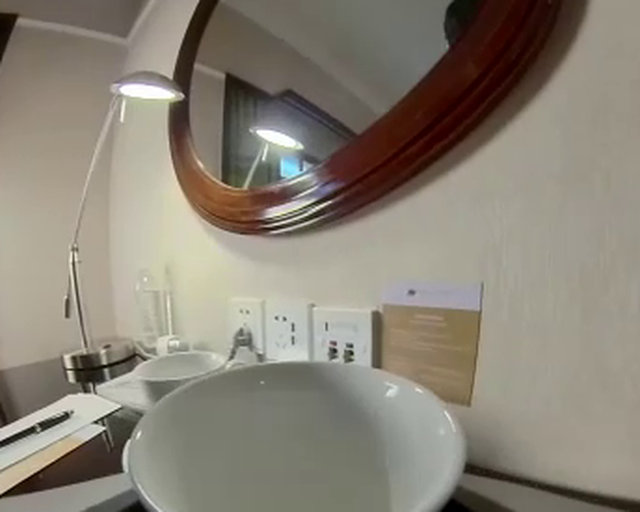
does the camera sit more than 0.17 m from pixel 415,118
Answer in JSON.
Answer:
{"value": true}
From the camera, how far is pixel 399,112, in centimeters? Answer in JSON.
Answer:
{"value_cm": 27.8}
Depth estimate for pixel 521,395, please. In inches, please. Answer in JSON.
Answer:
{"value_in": 7.9}
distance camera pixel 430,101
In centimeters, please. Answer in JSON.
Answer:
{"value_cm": 25.4}
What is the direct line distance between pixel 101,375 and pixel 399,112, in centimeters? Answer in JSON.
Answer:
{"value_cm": 66.7}
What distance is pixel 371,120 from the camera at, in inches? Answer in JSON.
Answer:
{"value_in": 11.8}
